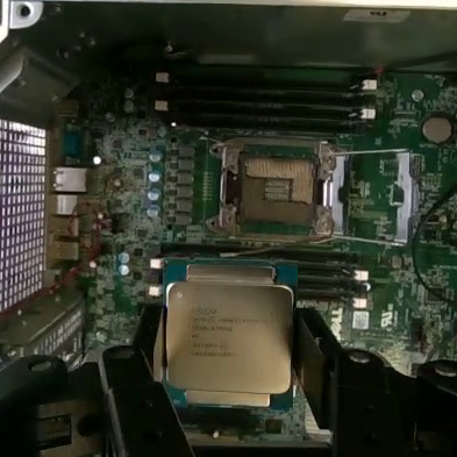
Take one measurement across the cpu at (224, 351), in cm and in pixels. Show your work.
True size ≈ 4.3 cm
Opposite edges: (223, 405), (228, 260)
Apparent size = sqrt((228 - 223)^2 + (405 - 260)^2) = 145 px
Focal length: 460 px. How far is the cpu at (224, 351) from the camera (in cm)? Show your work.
Depth = focal length * true size / apparent size = 460 * 4.3 / 145 = 13.6 cm
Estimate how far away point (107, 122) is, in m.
0.355
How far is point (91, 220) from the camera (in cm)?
35.5
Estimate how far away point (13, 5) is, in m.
0.203
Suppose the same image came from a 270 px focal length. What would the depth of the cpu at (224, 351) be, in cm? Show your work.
Depth = focal length * true size / apparent size = 270 * 4.3 / 145 = 8.0 cm
